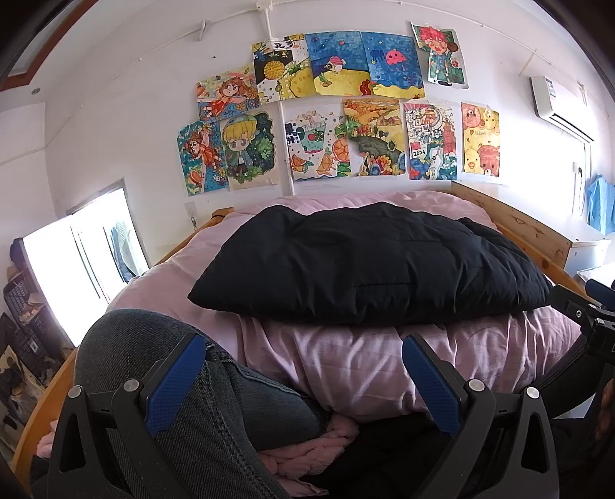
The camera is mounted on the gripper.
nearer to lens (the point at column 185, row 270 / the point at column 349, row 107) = point at column 185, row 270
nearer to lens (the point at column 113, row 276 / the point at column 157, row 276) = point at column 157, row 276
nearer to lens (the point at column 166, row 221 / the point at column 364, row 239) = point at column 364, row 239
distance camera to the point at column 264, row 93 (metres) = 0.825
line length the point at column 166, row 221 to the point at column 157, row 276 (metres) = 1.034
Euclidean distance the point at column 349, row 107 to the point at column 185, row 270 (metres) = 0.923
